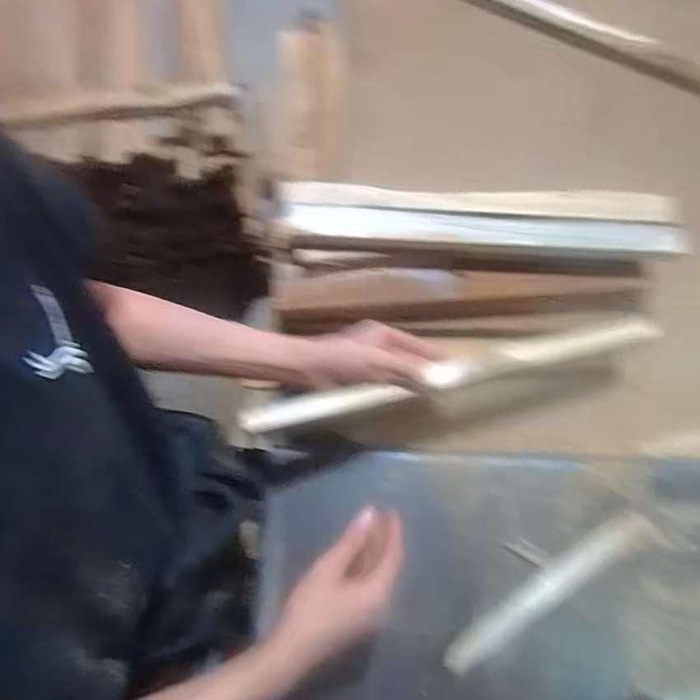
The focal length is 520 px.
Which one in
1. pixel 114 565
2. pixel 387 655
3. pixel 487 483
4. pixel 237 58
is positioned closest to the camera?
pixel 114 565

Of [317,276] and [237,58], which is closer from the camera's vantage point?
[317,276]

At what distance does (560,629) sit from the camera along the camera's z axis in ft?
1.91

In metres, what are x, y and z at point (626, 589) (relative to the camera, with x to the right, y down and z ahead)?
(0.316, 0.273, 0.597)

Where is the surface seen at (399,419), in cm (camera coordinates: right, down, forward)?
(6.3, 8.8, 66.2)

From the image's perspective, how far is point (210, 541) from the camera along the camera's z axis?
52.4 centimetres

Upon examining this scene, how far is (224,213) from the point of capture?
3.483 ft

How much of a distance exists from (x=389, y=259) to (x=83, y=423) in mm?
434

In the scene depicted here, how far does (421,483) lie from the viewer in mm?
628

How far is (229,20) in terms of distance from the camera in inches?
37.37

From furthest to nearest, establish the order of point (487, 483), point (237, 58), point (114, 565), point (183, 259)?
point (183, 259)
point (237, 58)
point (487, 483)
point (114, 565)

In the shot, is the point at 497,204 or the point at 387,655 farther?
the point at 497,204

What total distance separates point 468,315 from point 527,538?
277 millimetres

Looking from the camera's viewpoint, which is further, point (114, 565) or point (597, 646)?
point (597, 646)

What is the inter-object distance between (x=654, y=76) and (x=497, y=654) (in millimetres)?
895

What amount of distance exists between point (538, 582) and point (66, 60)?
1.11 m

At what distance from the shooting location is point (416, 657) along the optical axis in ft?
1.88

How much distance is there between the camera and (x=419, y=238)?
2.046 ft

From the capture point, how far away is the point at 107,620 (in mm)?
318

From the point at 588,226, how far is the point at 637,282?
105mm

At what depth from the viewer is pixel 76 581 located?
274 millimetres

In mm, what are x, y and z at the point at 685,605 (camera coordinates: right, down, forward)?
(382, 291, 595)

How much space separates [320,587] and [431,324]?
35.6 centimetres
